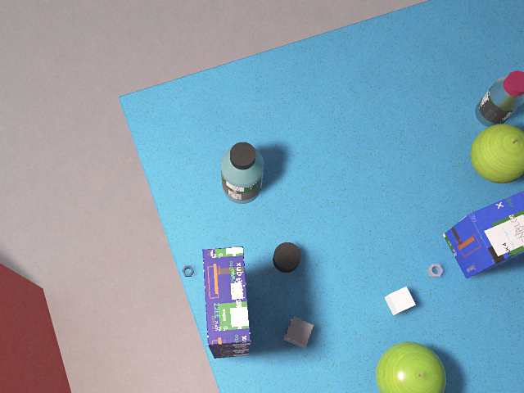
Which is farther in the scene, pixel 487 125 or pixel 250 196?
pixel 487 125

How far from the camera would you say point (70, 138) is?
1749 mm

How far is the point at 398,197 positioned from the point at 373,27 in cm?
26.3

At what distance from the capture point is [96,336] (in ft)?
5.184

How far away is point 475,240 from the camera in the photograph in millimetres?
726

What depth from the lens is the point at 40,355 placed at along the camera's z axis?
1.379 m

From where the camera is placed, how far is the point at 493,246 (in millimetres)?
706

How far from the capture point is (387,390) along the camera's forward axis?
69.0cm

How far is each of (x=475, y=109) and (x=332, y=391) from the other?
0.436m

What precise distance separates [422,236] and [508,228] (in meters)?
0.121

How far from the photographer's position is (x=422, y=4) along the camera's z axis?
0.919m

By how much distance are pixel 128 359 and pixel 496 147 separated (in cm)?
111.8

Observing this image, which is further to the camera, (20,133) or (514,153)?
(20,133)

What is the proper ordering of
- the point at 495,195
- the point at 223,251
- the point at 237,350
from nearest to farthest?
the point at 223,251
the point at 237,350
the point at 495,195

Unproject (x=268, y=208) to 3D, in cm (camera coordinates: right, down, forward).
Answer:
(0.9, 1.6, 80.9)

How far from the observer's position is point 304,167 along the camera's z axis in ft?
2.720

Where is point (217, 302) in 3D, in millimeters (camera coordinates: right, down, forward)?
(-42, 100, 584)
